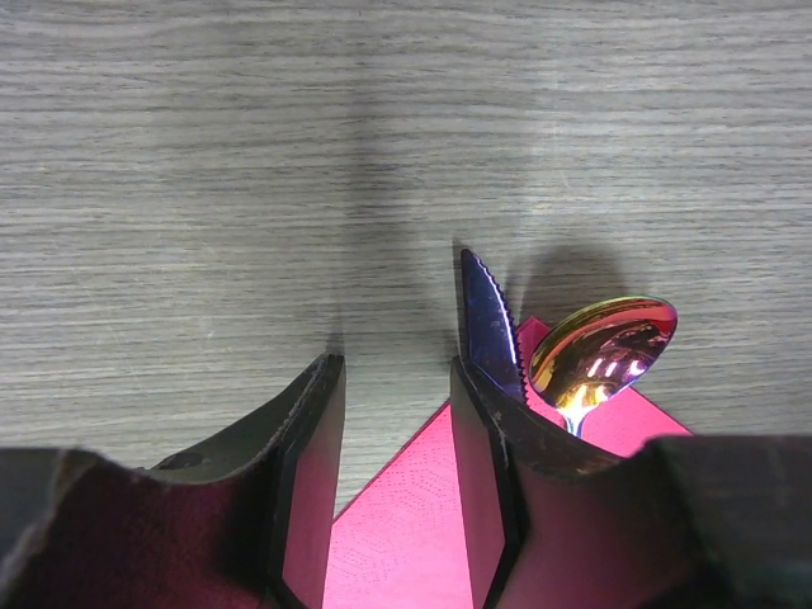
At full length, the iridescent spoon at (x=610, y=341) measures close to 43mm.
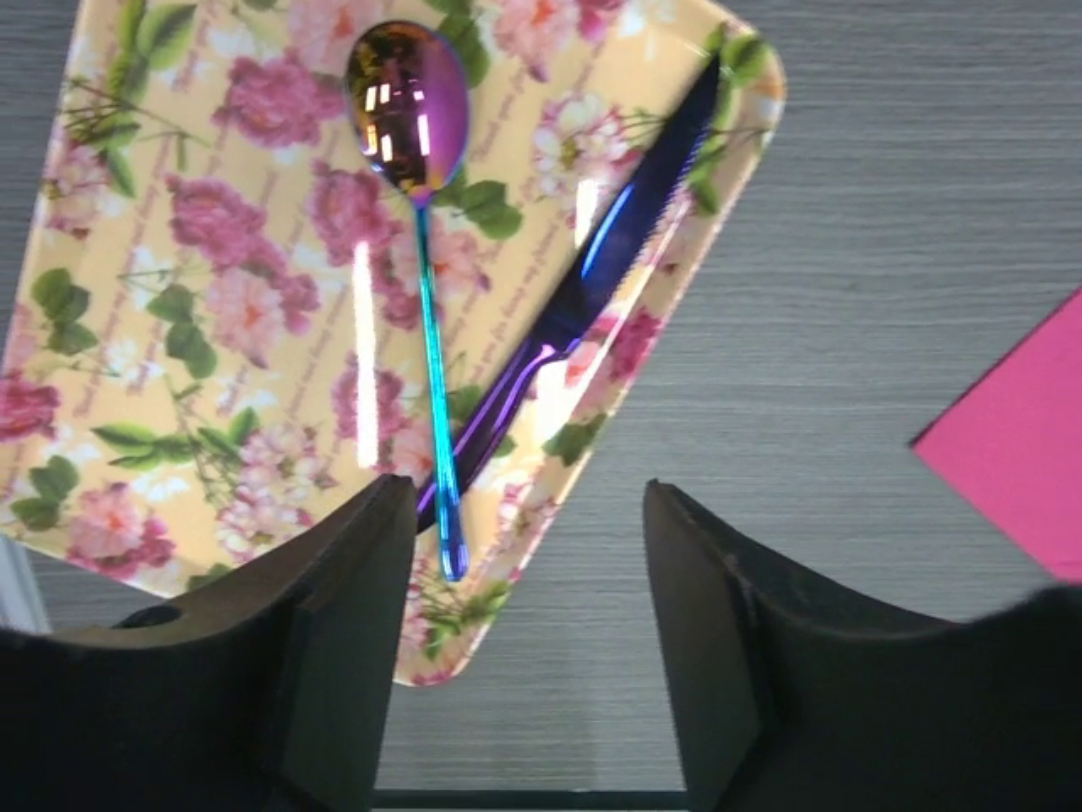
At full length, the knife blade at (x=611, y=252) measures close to 174mm.
